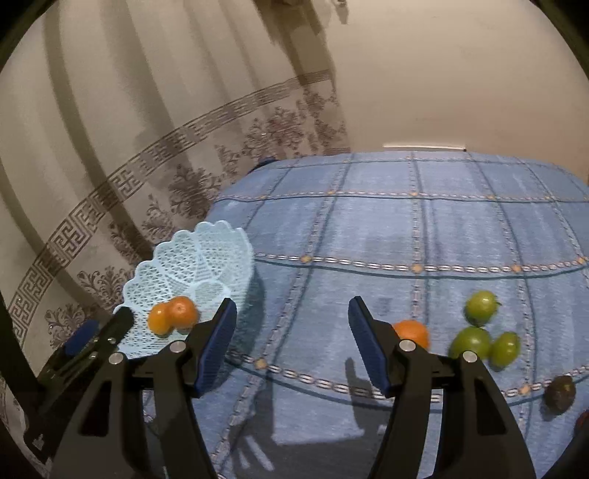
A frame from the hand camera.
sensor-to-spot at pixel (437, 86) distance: 62.9 cm.
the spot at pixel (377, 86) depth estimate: 76.3 cm.
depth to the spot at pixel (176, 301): 23.1 cm.
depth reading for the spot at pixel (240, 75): 46.6 cm.
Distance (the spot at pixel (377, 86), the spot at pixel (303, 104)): 34.2 cm.
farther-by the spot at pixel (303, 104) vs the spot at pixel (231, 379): 64.3 cm.
